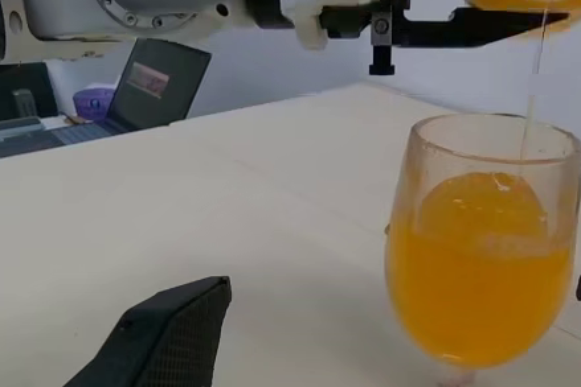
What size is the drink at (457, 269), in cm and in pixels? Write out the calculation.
True size ≈ 6.5 cm
Edge pixels: (388, 269), (571, 269)
Apparent size = 571 - 388 = 183 px
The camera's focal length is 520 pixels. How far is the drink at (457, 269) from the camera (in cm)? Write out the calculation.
Distance from the camera = focal length × true size / apparent size = 520 × 6.5 / 183 = 18.5 cm
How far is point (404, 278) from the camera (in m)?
0.189
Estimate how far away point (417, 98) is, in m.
0.860
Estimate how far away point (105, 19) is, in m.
0.232
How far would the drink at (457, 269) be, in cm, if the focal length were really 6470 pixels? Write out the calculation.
Distance from the camera = focal length × true size / apparent size = 6470 × 6.5 / 183 = 229.8 cm
